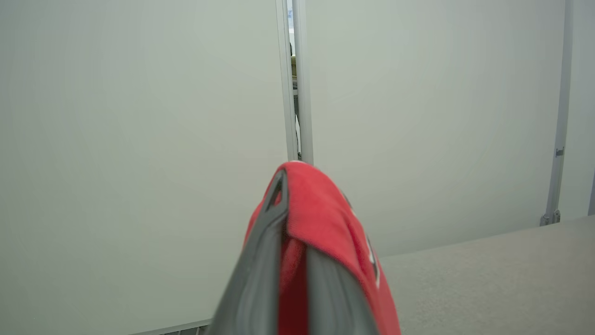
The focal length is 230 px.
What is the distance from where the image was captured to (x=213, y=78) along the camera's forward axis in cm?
59.1

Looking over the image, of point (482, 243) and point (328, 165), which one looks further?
point (328, 165)

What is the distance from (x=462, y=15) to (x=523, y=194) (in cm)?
76.1

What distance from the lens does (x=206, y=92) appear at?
59.3 centimetres

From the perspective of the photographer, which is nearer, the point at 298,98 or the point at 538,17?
the point at 298,98

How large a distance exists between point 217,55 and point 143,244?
1.805 feet

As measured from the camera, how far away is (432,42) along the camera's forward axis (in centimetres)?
69.6

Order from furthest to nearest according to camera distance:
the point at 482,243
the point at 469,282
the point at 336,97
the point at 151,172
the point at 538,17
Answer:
the point at 538,17 > the point at 336,97 > the point at 151,172 > the point at 482,243 > the point at 469,282

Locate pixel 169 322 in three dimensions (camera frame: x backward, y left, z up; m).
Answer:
(-0.674, 0.379, -0.471)

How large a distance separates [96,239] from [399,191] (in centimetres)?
91.2

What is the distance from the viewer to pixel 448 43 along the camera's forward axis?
2.322 ft

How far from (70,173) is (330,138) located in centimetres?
69.2

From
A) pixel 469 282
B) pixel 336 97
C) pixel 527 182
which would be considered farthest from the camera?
pixel 527 182

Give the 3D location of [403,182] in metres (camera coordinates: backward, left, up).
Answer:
(-0.764, -0.367, -0.052)

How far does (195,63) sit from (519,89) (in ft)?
3.661

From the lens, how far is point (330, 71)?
0.648 meters

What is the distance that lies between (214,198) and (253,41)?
44.1cm

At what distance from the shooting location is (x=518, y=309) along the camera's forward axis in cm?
29.5

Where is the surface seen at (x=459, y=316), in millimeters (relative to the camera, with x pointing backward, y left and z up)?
(-303, -230, -207)

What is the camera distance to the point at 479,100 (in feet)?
2.533

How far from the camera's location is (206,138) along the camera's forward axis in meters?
0.612

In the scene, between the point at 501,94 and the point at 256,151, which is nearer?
the point at 256,151

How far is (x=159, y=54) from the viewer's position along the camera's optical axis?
0.555 meters
